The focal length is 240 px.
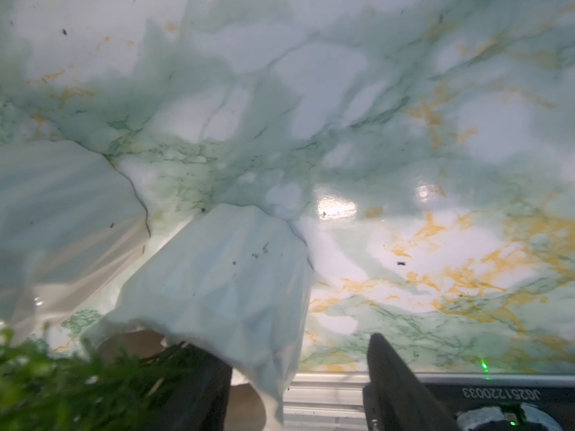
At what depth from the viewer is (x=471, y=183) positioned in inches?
4.72

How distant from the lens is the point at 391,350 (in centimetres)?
8.2

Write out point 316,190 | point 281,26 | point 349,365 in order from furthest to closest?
point 349,365 > point 316,190 > point 281,26

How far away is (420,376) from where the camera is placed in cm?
18.6

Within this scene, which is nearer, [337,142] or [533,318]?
[337,142]

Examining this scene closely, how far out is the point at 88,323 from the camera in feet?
0.78

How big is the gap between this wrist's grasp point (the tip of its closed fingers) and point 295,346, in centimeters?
2.0

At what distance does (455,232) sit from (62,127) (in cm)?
23.9

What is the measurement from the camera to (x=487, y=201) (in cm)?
12.2

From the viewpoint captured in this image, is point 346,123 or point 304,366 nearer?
point 346,123

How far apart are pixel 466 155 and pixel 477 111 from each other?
1.9 cm

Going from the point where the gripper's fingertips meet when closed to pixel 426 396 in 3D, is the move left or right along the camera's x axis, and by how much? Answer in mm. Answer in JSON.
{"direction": "right", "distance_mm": 34}

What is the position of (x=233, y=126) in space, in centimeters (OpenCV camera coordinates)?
(-2.9, -4.5, 13.0)

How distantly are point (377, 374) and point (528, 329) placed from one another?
13.9 centimetres

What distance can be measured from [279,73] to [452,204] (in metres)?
0.11

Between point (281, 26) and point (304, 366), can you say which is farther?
point (304, 366)

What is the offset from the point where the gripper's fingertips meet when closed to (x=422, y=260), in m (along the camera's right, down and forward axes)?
(0.077, -0.024, 0.047)

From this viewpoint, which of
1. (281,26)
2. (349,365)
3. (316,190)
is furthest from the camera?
(349,365)

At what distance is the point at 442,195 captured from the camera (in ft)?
0.41

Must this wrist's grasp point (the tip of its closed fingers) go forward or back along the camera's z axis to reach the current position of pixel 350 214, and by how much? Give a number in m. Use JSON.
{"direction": "forward", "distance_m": 0.043}

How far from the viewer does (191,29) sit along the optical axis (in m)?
0.11

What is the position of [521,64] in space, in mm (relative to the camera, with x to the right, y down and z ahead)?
(98, -59, 97)

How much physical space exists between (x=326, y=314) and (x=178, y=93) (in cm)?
16.1

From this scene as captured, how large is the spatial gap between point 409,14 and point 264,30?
6.2cm

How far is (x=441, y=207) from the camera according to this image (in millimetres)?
127

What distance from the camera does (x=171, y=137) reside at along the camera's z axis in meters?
0.14

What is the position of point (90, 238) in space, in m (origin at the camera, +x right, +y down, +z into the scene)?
(-0.103, 0.011, 0.129)
